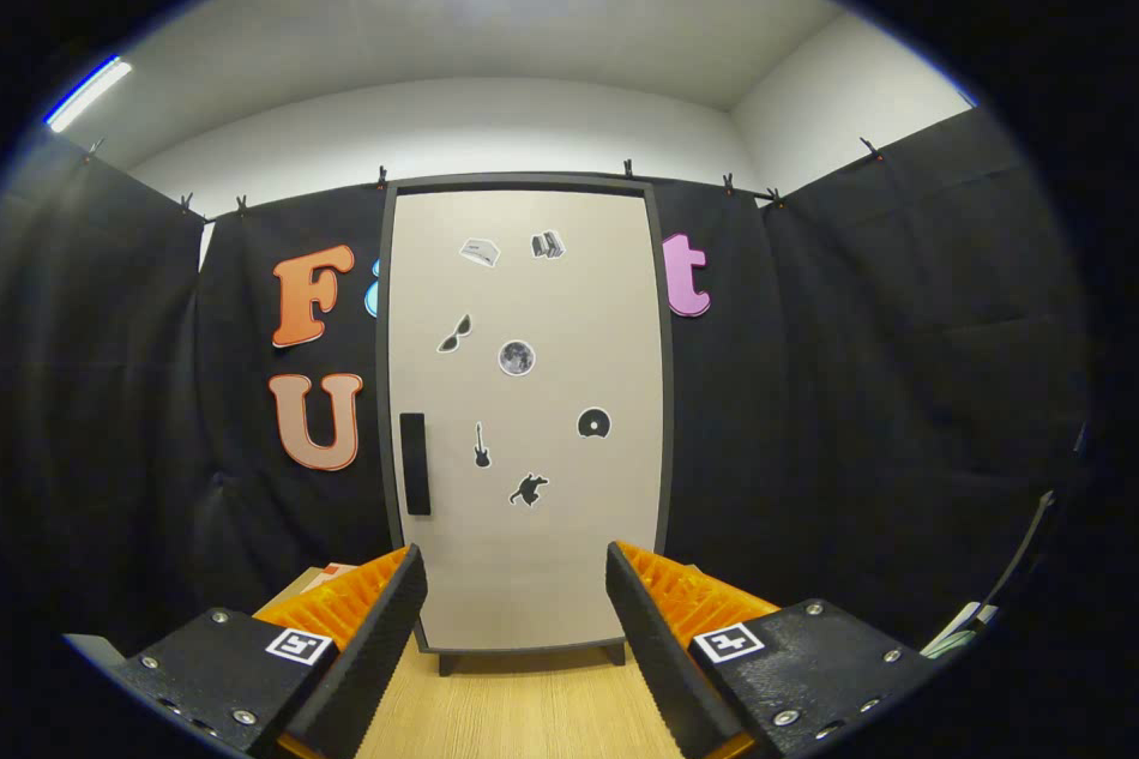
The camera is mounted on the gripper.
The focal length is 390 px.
Please estimate how far the closed shoe cabinet door at column 529, row 420 lies from the upright dark handle at column 415, row 463.
1) 7.8 cm
2) 15.4 cm
3) 4.0 cm
4) 30.3 cm
2)
Give your best guess for how wide the closed shoe cabinet door is.
1) 381.3 cm
2) 80.9 cm
3) 37.2 cm
4) 175.6 cm
3)
How far off is the upright dark handle from whoever took this picture?
1) 26.8 cm
2) 81.0 cm
3) 15.4 cm
4) 46.6 cm
4)
Tell me the distance from the camera to the closed shoe cabinet door.
1) 47.8 cm
2) 229.4 cm
3) 104.7 cm
1)
